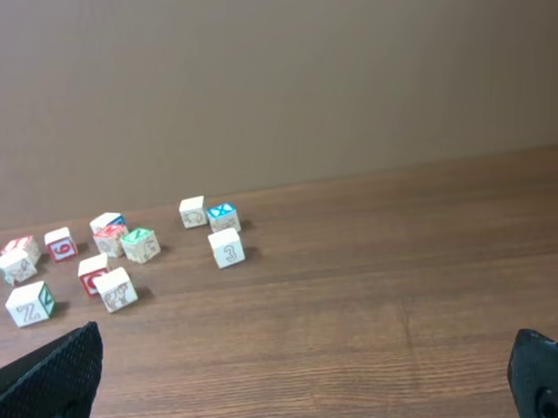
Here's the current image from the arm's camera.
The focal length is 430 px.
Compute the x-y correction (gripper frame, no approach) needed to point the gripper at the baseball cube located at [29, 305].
11.0 in to the left / 8.1 in down

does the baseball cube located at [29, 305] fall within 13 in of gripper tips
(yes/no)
no

